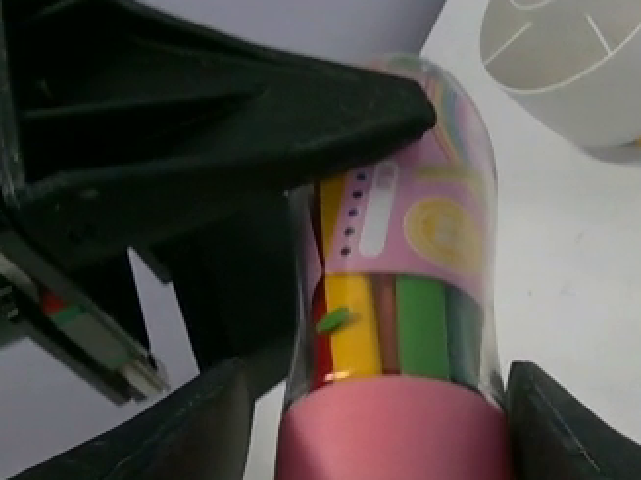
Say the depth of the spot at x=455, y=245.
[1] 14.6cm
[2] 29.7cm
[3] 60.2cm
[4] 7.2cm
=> 1
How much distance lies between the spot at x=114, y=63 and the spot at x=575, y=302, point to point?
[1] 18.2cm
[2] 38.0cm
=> 2
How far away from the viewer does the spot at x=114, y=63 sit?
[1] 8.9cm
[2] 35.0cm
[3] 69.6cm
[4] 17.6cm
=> 4
